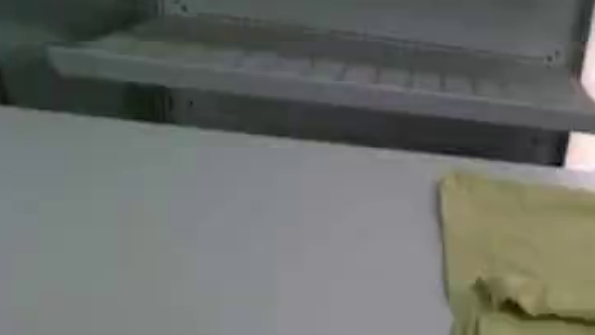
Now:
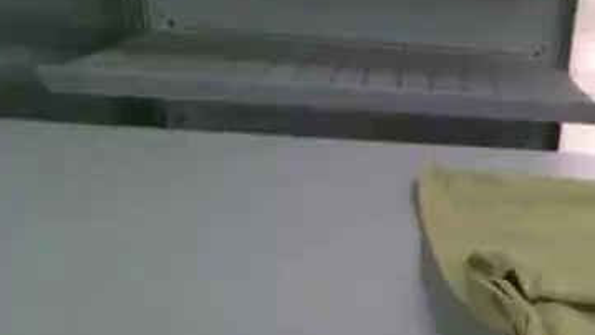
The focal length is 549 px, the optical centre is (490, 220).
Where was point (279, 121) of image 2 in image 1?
[287, 113]
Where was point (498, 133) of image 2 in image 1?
[506, 137]
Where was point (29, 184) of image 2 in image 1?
[32, 177]
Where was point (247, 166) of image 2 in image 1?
[254, 168]
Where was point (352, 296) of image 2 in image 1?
[354, 314]
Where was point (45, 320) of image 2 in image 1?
[41, 327]
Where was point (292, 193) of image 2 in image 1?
[298, 199]
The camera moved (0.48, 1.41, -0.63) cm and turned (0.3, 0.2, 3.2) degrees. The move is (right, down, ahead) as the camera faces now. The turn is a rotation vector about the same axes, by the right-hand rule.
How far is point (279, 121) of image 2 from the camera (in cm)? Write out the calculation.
Match in image 1: (287, 113)
Lens distortion: small
With the camera's turn undone = (287, 113) rotated by (-0.3, -0.2, -3.2) degrees = (279, 127)
Disparity in y = 127 − 121 = 6 px, too small to triangulate
Depth ≈ 121.4 cm
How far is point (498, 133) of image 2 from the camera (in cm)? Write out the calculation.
Match in image 1: (506, 137)
Lens distortion: small
With the camera's turn undone = (506, 137) rotated by (-0.3, -0.2, -3.2) degrees = (499, 139)
Disparity in y = 139 − 133 = 6 px, too small to triangulate
Depth ≈ 130.9 cm
